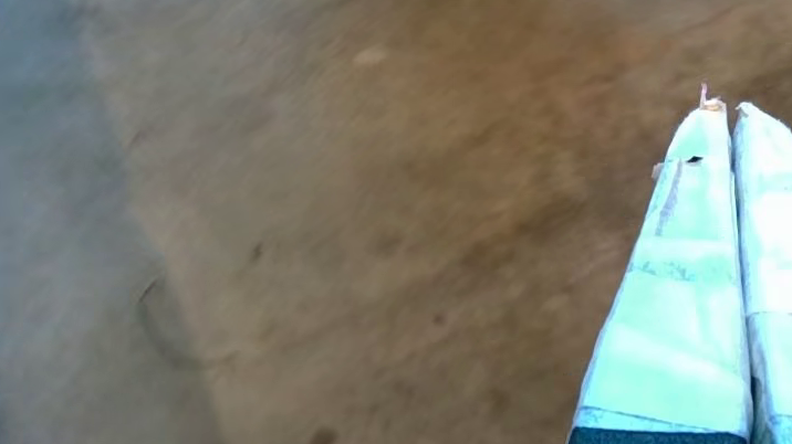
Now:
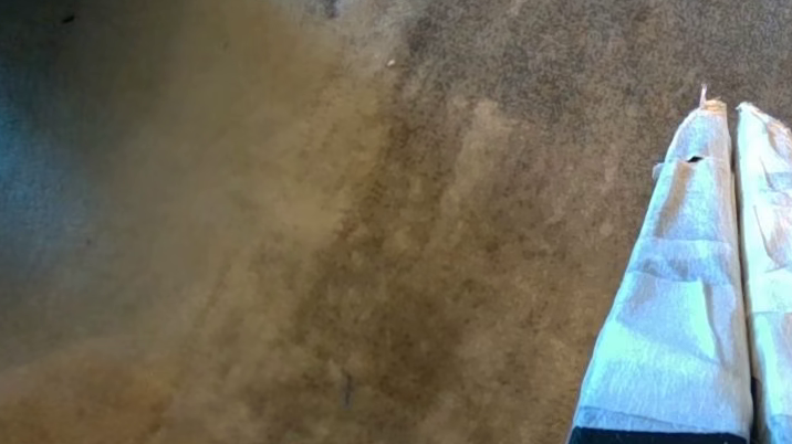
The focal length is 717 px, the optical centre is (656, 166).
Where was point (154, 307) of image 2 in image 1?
[298, 295]
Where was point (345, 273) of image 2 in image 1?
[477, 280]
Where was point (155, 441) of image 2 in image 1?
[290, 423]
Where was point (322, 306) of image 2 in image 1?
[453, 310]
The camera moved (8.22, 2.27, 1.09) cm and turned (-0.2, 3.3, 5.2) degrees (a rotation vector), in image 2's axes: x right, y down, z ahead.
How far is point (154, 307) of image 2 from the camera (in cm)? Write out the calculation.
Match in image 1: (298, 295)
Lens distortion: small
Corrected for the turn = (298, 295) rotated by (0.2, -3.3, -5.2) degrees = (259, 331)
Disparity in x = 259 − 154 = 105 px
Pixels from centre = 259 − 656 = -397 px
Depth = (focal length × move right − pixels from centre × move ahead) / disparity = (717 × 8.22 − (-397) × 1.09) / 105 = (5893.74 − (-432.73)) / 105 = 6326.47 / 105 = 60.3 cm
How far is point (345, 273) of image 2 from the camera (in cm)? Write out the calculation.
Match in image 1: (477, 280)
Lens distortion: small
Corrected for the turn = (477, 280) rotated by (0.2, -3.3, -5.2) degrees = (444, 297)
Disparity in x = 444 − 345 = 99 px
Pixels from centre = 444 − 656 = -212 px
Depth = (focal length × move right − pixels from centre × move ahead) / disparity = (717 × 8.22 − (-212) × 1.09) / 99 = (5893.74 − (-231.08)) / 99 = 6124.82 / 99 = 61.9 cm
